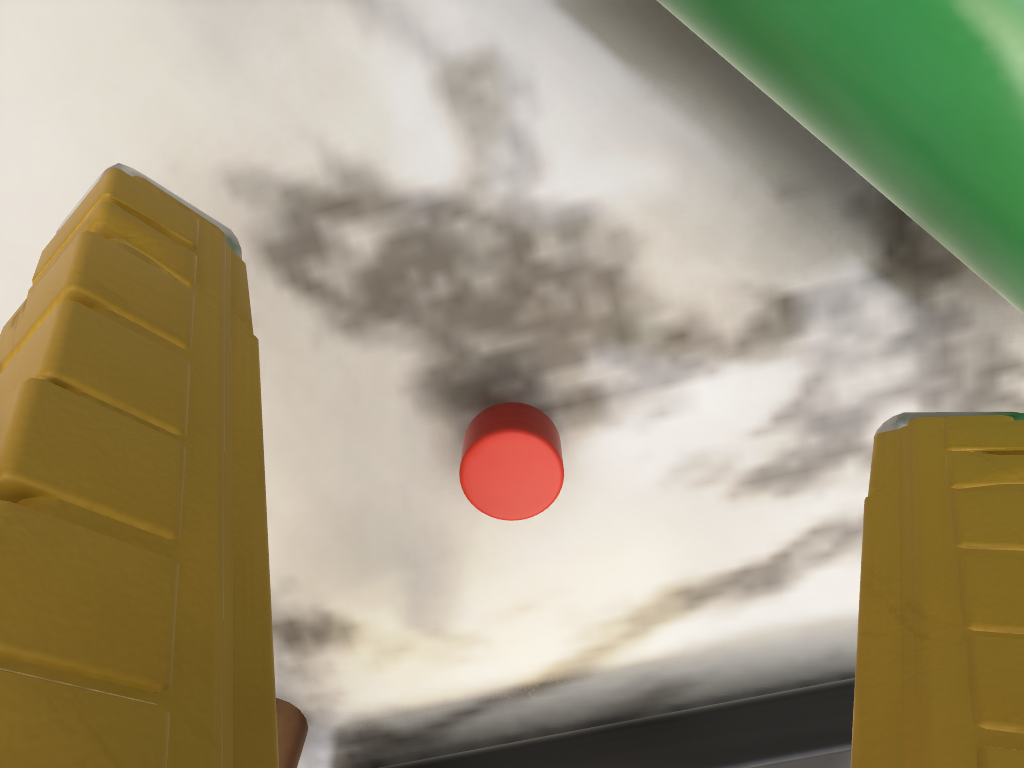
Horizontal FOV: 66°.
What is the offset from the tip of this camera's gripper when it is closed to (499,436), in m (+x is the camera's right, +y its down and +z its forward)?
(-0.002, -0.015, 0.014)

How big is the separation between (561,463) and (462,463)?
0.019 metres

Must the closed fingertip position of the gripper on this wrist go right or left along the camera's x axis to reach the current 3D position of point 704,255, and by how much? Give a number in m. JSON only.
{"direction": "right", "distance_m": 0.036}

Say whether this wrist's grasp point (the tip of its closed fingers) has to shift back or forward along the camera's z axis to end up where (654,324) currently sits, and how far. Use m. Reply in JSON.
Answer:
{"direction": "forward", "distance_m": 0.019}

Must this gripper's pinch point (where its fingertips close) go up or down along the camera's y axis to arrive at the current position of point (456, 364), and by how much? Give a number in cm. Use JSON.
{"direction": "up", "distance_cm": 2.8}

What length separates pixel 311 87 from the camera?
0.446 feet

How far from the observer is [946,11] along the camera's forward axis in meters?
0.085

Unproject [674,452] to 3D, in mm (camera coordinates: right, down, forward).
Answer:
(33, 14, 163)

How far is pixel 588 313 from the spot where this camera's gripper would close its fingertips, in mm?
45

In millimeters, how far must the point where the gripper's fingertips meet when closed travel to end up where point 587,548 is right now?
44

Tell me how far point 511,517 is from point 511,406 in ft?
0.071

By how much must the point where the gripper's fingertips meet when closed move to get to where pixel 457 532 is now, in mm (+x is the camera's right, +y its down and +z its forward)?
(-11, 7, 37)

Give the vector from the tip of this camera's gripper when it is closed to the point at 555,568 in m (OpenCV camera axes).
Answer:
(0.010, 0.016, 0.041)

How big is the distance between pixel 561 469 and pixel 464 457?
0.73 inches

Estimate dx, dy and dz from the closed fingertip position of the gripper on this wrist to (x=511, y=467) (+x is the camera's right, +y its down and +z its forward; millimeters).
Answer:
(0, -9, 16)

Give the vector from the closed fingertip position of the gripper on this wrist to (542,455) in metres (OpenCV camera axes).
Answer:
(0.006, -0.011, 0.015)

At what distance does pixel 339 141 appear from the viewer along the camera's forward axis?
139 millimetres

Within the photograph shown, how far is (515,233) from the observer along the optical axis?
5.73 inches

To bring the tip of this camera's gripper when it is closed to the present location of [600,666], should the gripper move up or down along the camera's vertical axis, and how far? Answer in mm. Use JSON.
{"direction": "down", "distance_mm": 41}

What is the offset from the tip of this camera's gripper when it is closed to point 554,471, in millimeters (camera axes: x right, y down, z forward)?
(8, -8, 17)
